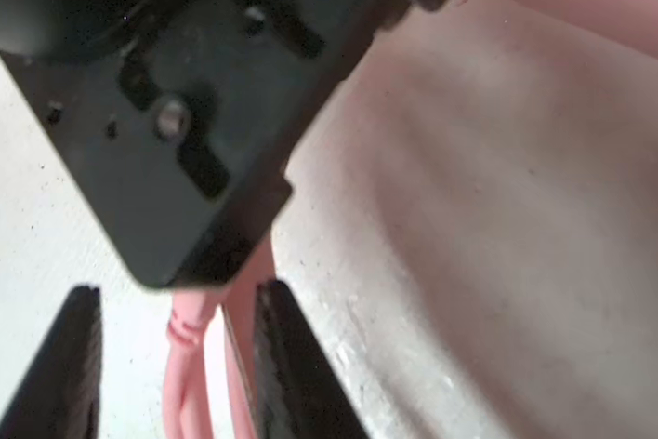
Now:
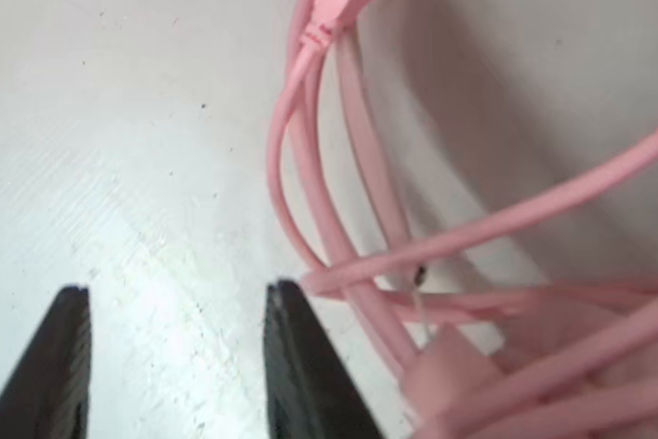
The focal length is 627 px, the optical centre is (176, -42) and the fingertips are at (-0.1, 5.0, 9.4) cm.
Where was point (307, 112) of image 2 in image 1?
[198, 391]
